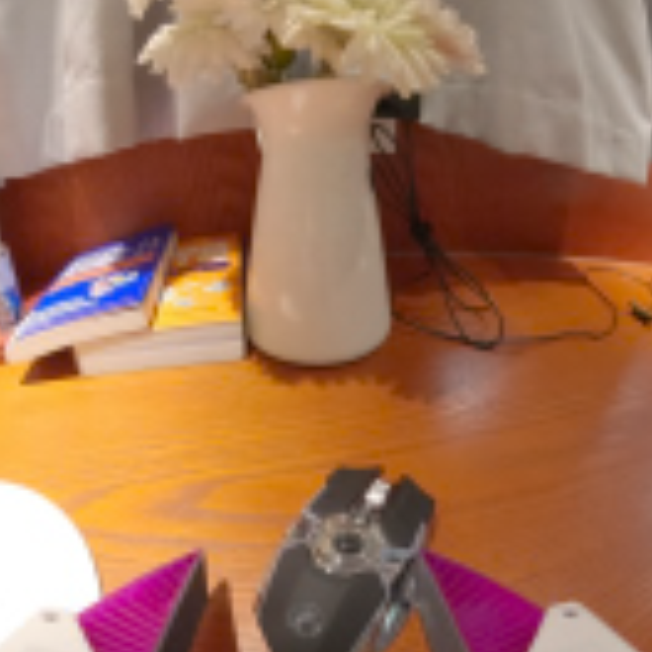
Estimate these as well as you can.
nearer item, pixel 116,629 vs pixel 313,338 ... Pixel 116,629
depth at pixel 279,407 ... 0.309 meters
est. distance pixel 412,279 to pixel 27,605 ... 0.488 meters
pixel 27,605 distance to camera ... 0.154 meters
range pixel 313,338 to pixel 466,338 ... 0.148 meters
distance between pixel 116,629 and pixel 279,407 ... 0.230 meters
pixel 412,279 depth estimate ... 0.509 meters
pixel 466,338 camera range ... 0.386 meters
